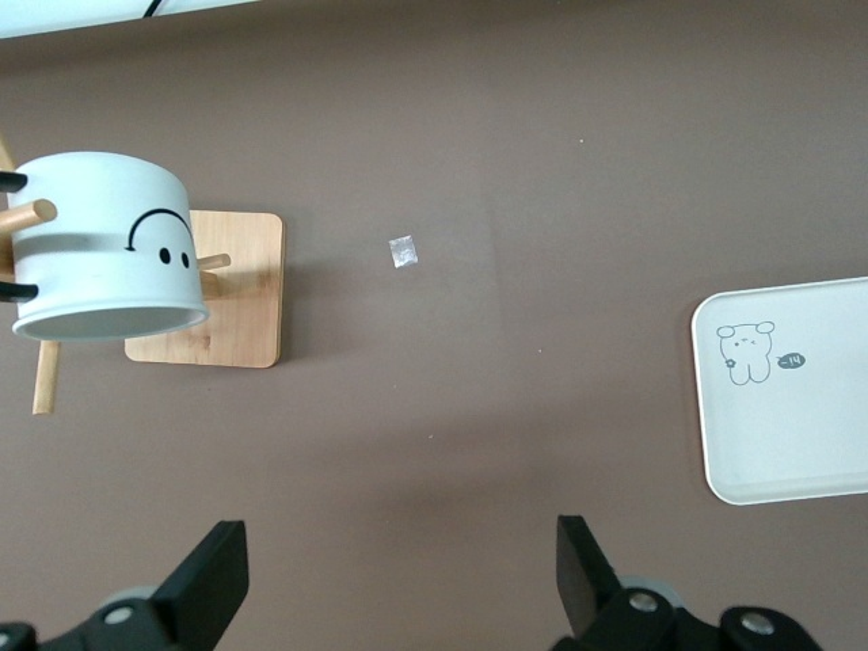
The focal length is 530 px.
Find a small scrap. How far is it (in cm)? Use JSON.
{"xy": [403, 252], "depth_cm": 54.5}
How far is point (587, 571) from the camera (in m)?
0.118
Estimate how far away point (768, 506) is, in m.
0.542
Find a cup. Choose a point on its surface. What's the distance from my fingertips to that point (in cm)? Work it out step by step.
Where the fingertips would meet: at (405, 530), depth ~ 16.4 cm
Cup: at (102, 244), depth ~ 26.5 cm
Ahead = object depth - fingertip depth = 26.5 - 16.4 = 10.1 cm
Right of the fingertips ~ -16.0 cm
Down from the fingertips ~ -10.6 cm
Total distance = sqrt(ahead**2 + right**2 + down**2) = sqrt(10.1**2 + (-16.0)**2 + (-10.6)**2) = 21.7 cm
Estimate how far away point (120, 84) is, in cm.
54.7
